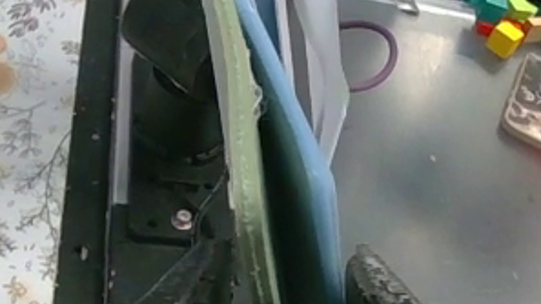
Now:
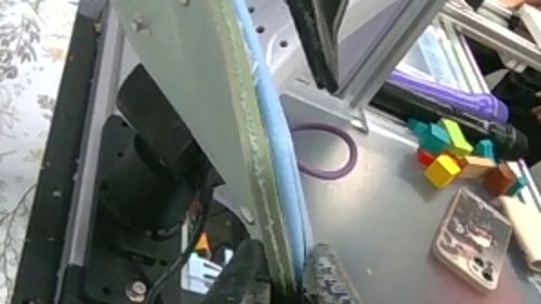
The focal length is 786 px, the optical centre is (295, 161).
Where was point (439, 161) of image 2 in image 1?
[499, 29]
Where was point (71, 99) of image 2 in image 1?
[99, 39]
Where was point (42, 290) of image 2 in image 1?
[92, 234]
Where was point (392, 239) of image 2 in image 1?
[456, 121]
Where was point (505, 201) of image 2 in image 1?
out of view
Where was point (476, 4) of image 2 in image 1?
out of view
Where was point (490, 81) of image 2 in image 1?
out of view
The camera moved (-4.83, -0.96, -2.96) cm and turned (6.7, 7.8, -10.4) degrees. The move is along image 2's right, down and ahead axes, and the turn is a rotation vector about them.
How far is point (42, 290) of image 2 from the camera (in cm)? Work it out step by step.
Same point in image 1: (92, 234)
Lens distortion: small
Corrected for the turn = (92, 234) rotated by (-6.7, -7.8, 10.4) degrees = (-50, 283)
Parallax in x = -50 - 42 = -92 px
Pixels from centre = -50 - 295 = -345 px
Depth = (focal length * move right - pixels from centre * move ahead) / parallax = (786 * (-4.83) - (-345) * (-2.96)) / (-92) = (-3796.38 - 1021.2) / (-92) = -4817.58 / (-92) = 52.4 cm
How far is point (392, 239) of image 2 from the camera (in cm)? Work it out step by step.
Same point in image 1: (456, 121)
Lens distortion: small
Corrected for the turn = (456, 121) rotated by (-6.7, -7.8, 10.4) degrees = (344, 232)
Parallax in x = 344 - 392 = -48 px
Pixels from centre = 344 - 295 = 49 px
Depth = (focal length * move right - pixels from centre * move ahead) / parallax = (786 * (-4.83) - 49 * (-2.96)) / (-48) = (-3796.38 - (-145.04)) / (-48) = -3651.34 / (-48) = 76.1 cm
